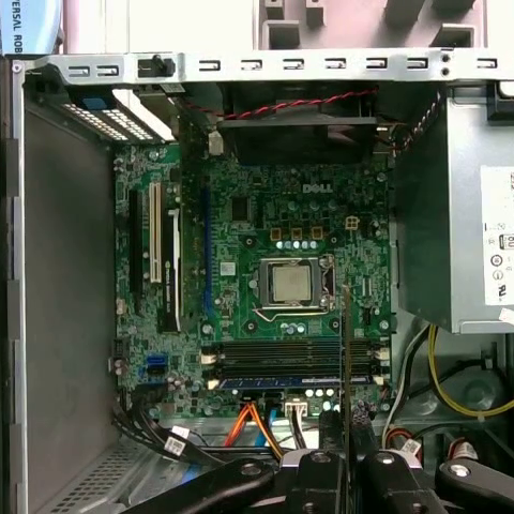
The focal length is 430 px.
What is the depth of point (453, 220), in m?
0.238
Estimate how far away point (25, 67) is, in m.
0.226
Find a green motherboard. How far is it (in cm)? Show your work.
Position in the image: (239, 257)
Opposite edges: (116, 280), (390, 281)
Span in pixels = √((390 - 116)² + (281 - 280)²) = 274 px
Real span ≈ 24.2 cm
Distance = focal length · real span / span in pixels = 430 · 24.2 / 274 = 38.0 cm
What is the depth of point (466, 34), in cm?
35.9
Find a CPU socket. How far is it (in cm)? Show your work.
Position in the image: (296, 284)
Opposite edges: (259, 283), (334, 283)
Span in pixels = 334 - 259 = 75 px
Real span ≈ 6.5 cm
Distance = focal length · real span / span in pixels = 430 · 6.5 / 75 = 37.3 cm
